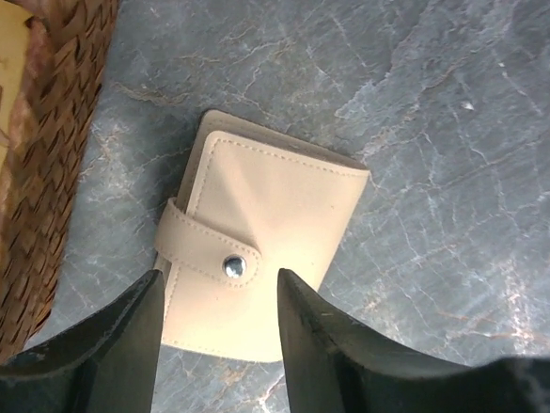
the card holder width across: 8 centimetres
